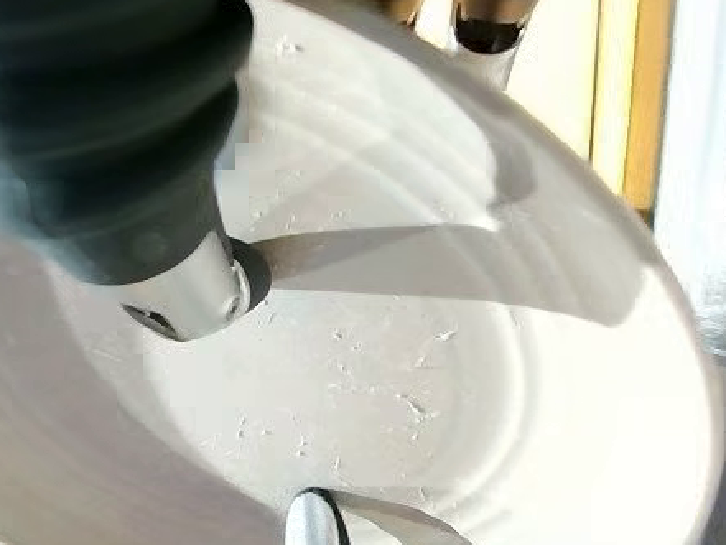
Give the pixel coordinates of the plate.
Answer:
(460, 349)

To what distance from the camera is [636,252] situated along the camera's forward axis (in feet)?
0.331

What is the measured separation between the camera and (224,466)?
0.190m

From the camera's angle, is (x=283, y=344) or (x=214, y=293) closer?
(x=214, y=293)

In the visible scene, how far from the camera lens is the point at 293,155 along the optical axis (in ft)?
0.389

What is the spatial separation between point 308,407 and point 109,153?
0.416ft

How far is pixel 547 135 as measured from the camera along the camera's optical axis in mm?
84

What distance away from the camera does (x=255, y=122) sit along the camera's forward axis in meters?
0.114

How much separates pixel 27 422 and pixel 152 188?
0.156 m

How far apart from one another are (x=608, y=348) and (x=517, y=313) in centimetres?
2.0

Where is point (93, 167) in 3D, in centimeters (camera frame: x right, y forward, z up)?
(-3.1, 5.7, 1.2)

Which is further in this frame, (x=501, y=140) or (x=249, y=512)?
(x=249, y=512)

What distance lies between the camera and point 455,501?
17.4 cm

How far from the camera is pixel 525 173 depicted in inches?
3.57

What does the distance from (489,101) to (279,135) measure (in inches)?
2.04

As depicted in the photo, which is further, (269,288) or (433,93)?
(269,288)

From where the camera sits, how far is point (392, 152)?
0.339ft

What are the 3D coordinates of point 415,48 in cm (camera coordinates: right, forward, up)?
(0.8, 7.9, 3.3)
